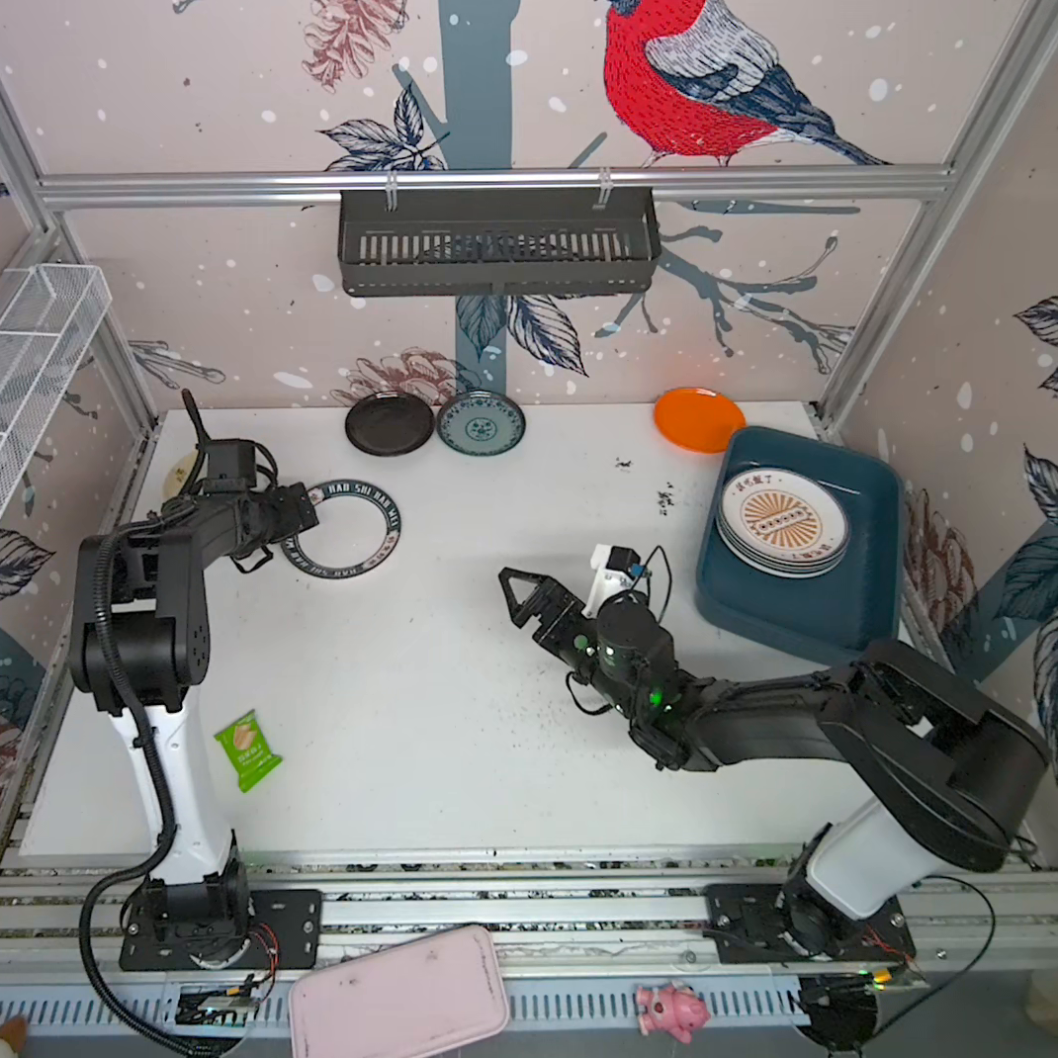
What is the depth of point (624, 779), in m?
0.846
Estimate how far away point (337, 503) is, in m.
1.092
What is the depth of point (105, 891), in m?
0.672
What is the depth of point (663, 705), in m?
0.702
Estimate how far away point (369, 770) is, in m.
0.853
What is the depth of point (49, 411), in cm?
80.9
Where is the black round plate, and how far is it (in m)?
(388, 426), 1.308 m
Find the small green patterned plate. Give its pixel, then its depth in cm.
(475, 421), 121.1 cm
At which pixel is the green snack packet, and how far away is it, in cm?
(243, 740), 86.1 cm
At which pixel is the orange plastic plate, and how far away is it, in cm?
(704, 421), 120.5 cm
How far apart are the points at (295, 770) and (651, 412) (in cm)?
78.4
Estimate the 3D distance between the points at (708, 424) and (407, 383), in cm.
50.9
